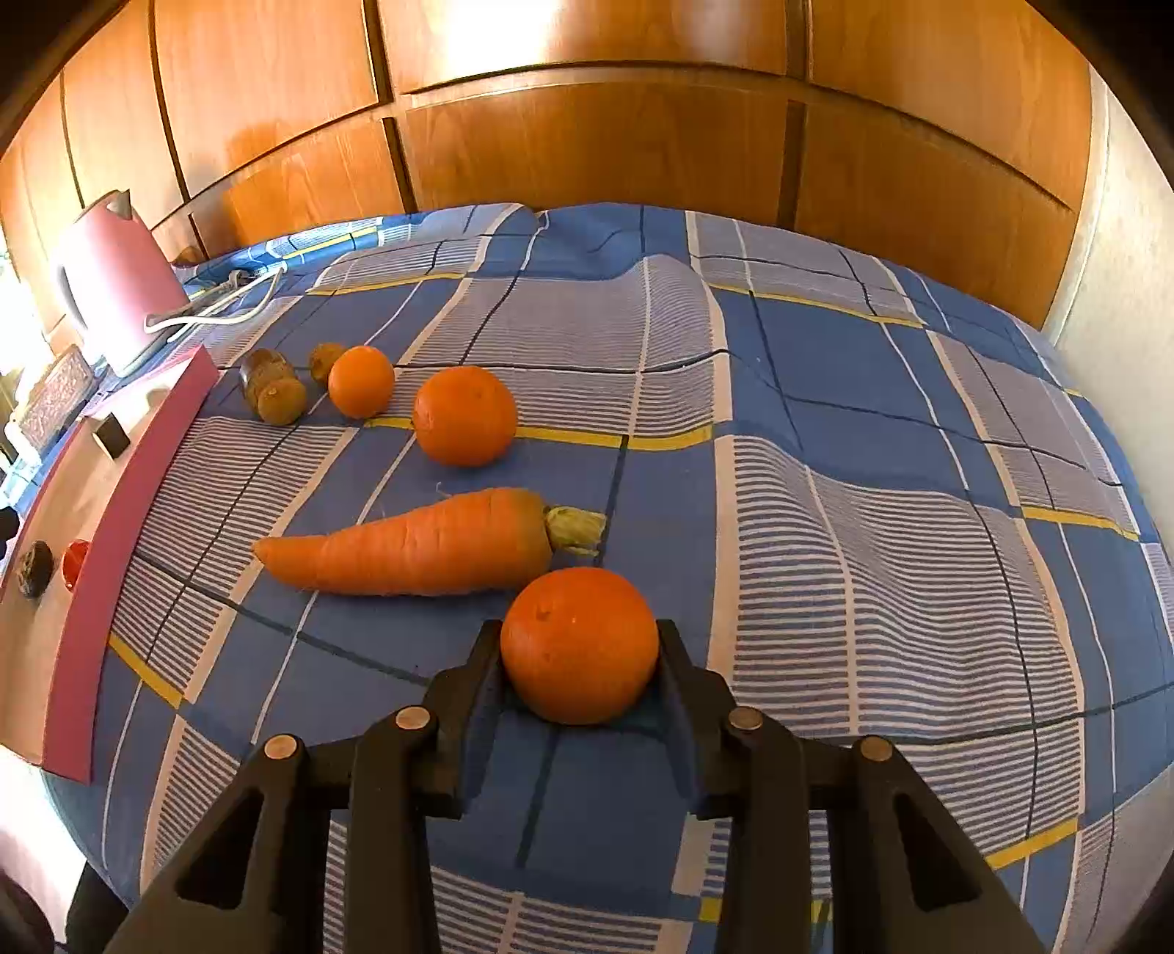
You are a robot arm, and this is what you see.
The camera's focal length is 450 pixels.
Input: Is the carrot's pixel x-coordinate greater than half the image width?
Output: no
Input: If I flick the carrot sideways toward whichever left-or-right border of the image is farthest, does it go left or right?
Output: right
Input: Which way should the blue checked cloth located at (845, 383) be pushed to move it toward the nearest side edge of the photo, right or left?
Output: right
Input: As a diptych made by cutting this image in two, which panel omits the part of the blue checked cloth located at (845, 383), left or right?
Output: left
